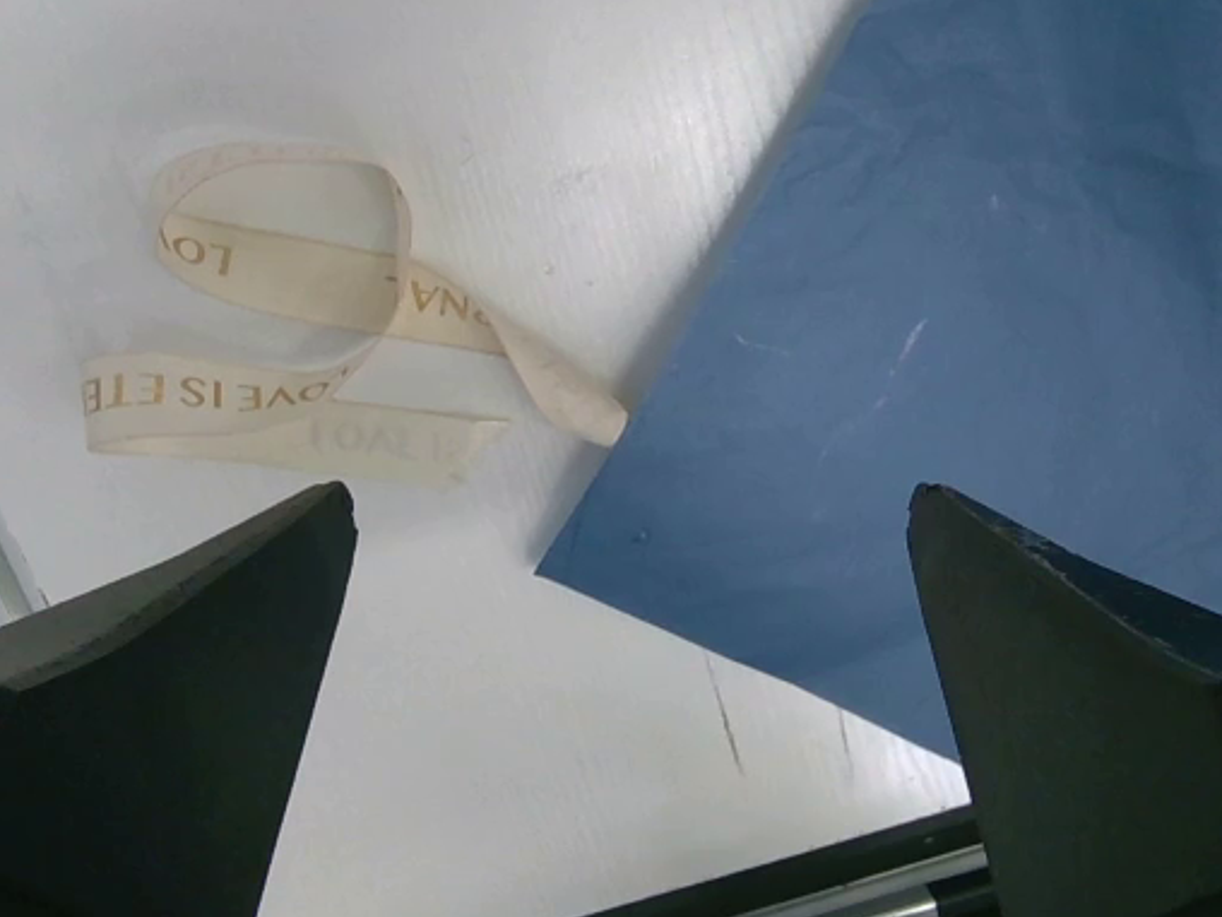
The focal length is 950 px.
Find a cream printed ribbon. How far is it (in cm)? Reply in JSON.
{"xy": [147, 405], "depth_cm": 26.0}
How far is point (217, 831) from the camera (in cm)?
10.2
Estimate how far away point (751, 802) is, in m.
0.347
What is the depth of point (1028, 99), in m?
0.286
